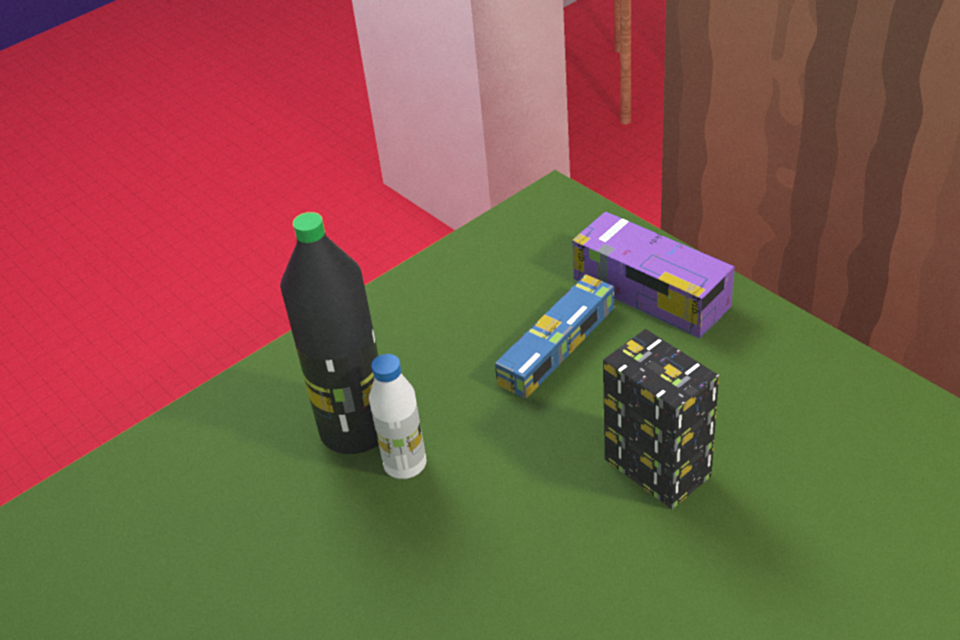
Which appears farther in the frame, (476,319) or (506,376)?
(476,319)

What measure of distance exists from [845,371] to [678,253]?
9.82 inches

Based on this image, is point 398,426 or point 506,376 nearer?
point 398,426

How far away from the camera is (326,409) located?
4.350ft

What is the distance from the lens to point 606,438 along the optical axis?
130.4 cm

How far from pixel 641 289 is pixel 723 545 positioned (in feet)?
1.23

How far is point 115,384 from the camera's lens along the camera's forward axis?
260.0cm

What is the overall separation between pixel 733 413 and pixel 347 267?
1.594ft

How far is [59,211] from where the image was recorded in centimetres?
310.4

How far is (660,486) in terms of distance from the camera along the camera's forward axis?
1267 mm

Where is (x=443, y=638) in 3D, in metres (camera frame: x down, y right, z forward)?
(0.321, -0.037, 1.181)

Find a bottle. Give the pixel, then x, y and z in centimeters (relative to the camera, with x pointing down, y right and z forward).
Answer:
(331, 336), at (1.8, -15.8, 124.4)

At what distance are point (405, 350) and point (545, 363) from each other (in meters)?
0.19

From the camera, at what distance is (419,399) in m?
1.43

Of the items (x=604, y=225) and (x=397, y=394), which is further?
(x=604, y=225)

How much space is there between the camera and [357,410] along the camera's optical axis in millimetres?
1326

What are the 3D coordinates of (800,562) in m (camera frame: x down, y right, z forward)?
(0.251, 0.331, 1.211)

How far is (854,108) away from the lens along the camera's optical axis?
5.207ft
